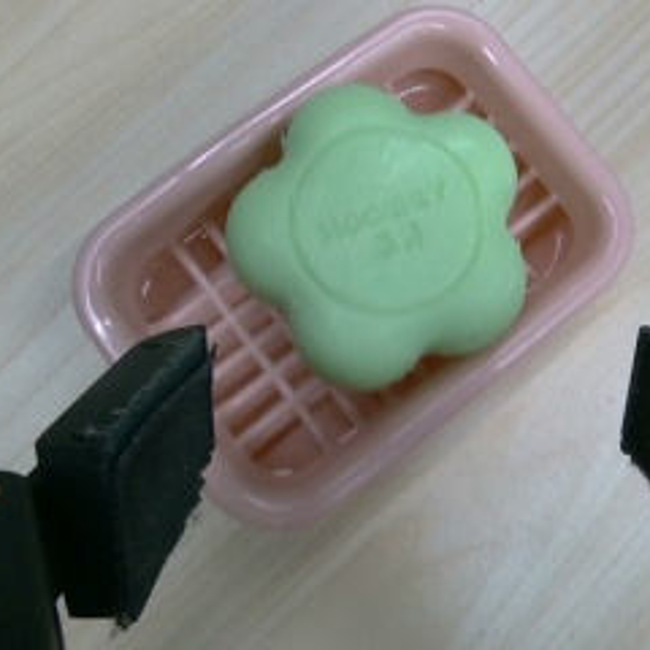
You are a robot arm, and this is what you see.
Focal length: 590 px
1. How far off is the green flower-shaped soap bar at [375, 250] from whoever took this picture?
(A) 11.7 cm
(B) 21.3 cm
(A)
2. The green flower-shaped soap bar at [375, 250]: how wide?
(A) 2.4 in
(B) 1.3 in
(A)
